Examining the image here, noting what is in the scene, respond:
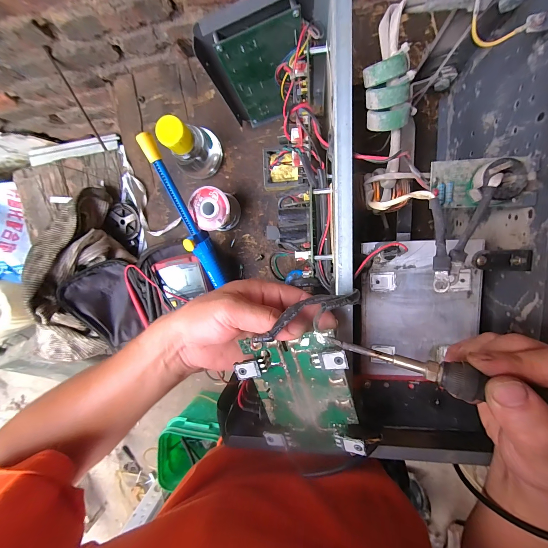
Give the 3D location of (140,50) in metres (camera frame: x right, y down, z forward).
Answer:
(-0.285, -0.475, 0.559)

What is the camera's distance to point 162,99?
0.44 meters

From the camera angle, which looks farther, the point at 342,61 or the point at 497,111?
the point at 497,111

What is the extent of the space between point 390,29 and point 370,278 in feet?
0.73

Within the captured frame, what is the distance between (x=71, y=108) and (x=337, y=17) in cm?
83.4

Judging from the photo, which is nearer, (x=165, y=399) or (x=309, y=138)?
(x=309, y=138)

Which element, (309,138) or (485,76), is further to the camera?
(485,76)

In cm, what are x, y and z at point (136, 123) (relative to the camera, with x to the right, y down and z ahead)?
(-23.3, -25.5, 44.5)

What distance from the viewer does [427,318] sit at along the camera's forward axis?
283 mm

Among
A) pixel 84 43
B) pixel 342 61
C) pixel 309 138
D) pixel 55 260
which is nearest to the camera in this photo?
pixel 342 61

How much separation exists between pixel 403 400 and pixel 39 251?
541mm

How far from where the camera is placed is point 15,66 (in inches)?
21.91

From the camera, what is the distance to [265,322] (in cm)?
20.4

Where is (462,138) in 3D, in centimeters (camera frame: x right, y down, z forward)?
(25.3, -18.1, 35.2)

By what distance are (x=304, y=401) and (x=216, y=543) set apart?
121 mm

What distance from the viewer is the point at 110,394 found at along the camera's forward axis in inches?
9.44

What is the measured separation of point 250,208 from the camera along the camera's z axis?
0.45 m

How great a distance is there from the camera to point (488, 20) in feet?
0.90

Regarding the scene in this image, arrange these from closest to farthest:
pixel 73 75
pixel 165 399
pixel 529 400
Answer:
pixel 529 400, pixel 73 75, pixel 165 399

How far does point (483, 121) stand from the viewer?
1.012 feet

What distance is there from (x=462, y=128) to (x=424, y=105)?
7.5 centimetres

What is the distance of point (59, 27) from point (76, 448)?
27.57 inches

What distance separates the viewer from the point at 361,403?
28.9 cm
